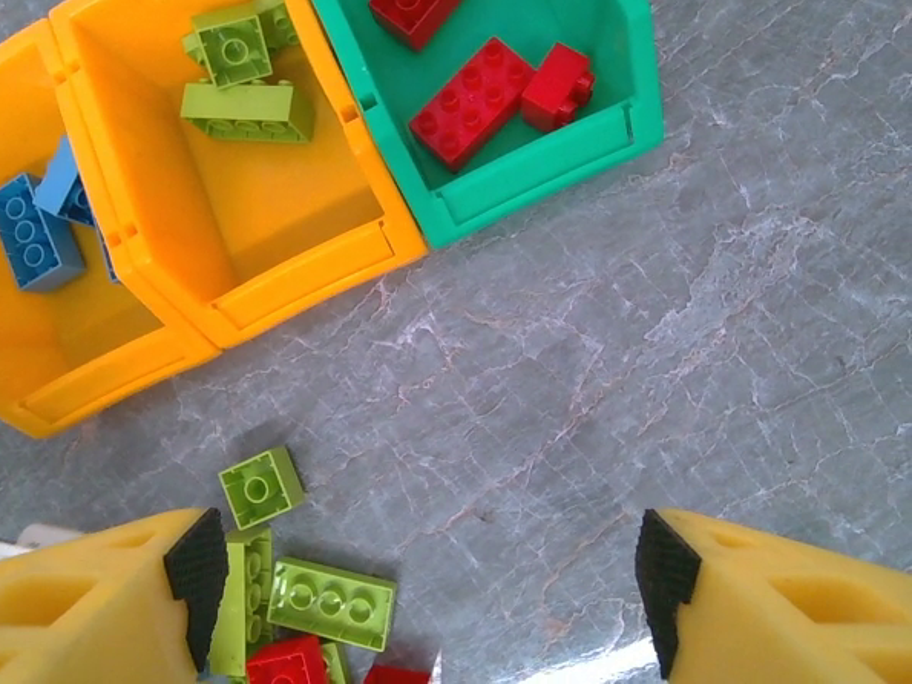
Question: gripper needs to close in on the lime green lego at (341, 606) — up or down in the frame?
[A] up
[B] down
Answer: [B] down

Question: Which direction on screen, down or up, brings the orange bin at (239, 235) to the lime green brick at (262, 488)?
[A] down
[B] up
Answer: [A] down

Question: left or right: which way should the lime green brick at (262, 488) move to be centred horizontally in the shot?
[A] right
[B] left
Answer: [A] right

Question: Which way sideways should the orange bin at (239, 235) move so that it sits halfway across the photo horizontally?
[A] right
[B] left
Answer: [A] right

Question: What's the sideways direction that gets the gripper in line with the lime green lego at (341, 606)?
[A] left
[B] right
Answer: [A] left

